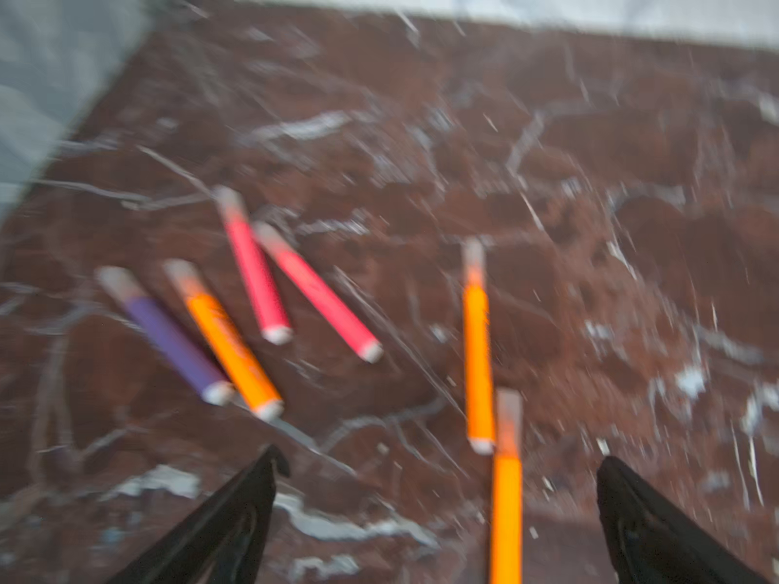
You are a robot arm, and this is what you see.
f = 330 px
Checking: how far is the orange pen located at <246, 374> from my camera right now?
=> 20.9 cm
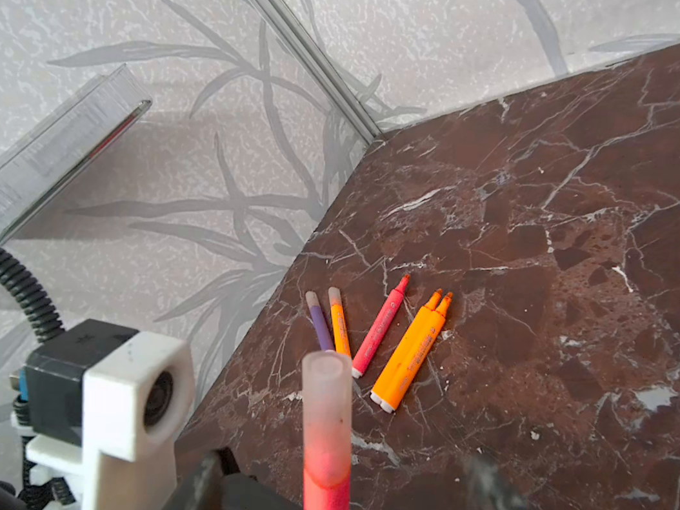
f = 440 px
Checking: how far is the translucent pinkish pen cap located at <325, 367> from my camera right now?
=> 13.1 cm
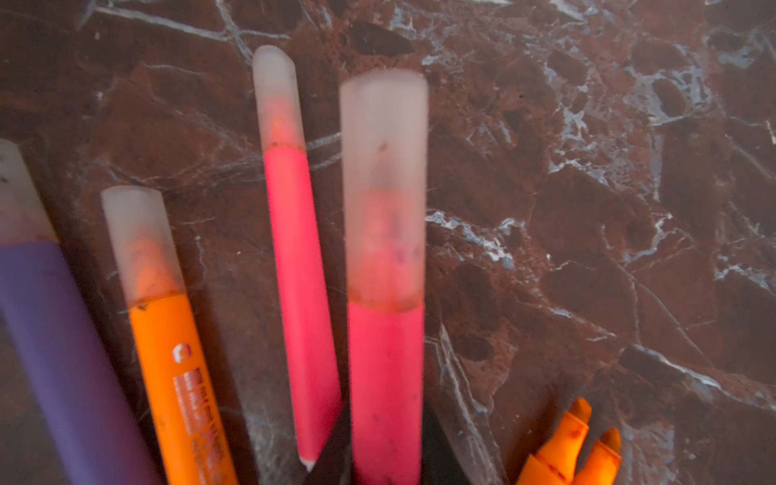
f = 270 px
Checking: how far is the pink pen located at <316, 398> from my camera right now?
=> 8.5 cm
